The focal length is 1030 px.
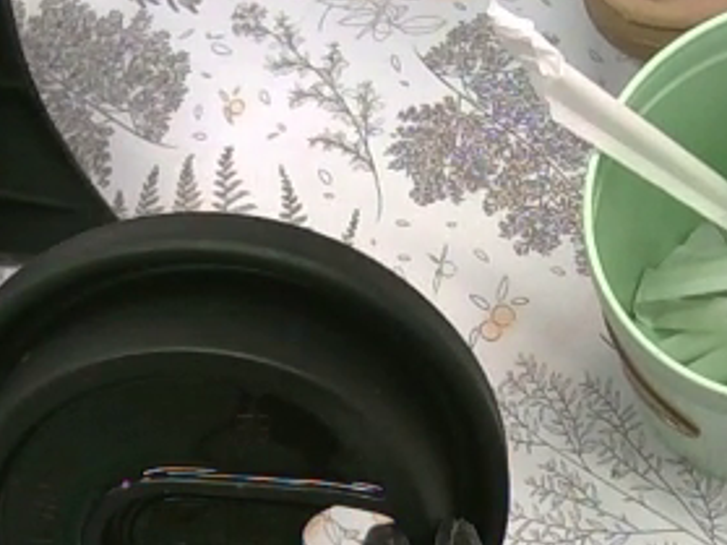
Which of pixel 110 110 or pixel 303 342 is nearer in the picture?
pixel 303 342

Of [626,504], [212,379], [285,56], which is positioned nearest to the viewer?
[212,379]

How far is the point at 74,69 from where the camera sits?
1.724ft

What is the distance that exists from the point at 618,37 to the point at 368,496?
0.919 ft

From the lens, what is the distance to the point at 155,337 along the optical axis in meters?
0.13

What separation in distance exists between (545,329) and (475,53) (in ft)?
0.42

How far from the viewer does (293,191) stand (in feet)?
1.53

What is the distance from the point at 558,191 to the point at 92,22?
0.25 meters

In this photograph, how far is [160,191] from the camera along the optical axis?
0.49 meters

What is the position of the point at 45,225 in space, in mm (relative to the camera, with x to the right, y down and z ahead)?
(-116, -16, 389)

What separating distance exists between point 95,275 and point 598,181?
0.509 ft

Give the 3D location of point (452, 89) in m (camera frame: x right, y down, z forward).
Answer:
(0.039, -0.077, 0.455)

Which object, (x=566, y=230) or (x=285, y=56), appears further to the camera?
(x=285, y=56)

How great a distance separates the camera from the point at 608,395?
392mm

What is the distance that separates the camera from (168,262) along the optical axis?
140 millimetres

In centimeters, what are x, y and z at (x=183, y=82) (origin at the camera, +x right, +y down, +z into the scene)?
(-8.3, -8.7, 50.2)

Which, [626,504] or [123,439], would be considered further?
[626,504]

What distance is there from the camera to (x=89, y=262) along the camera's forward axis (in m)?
0.14

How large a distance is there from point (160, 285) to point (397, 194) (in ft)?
1.02

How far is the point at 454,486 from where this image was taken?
0.488ft

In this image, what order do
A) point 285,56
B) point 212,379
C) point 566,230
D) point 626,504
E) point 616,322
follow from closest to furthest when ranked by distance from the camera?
point 212,379 → point 616,322 → point 626,504 → point 566,230 → point 285,56

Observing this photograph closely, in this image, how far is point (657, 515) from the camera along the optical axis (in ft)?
1.22
